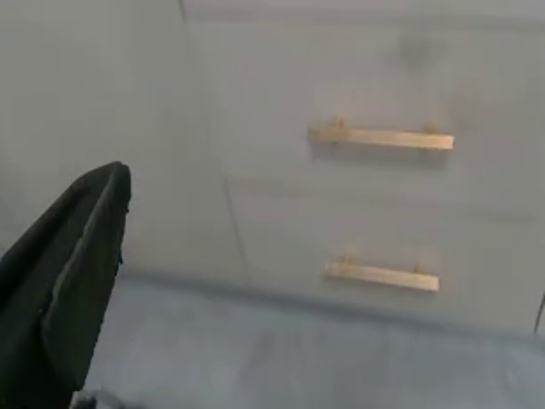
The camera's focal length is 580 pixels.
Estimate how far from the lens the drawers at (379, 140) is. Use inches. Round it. 24 in
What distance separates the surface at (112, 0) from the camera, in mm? 604 mm
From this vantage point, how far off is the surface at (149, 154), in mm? 772 mm
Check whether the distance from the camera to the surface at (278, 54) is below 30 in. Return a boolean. true
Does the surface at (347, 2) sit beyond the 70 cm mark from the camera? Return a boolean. false
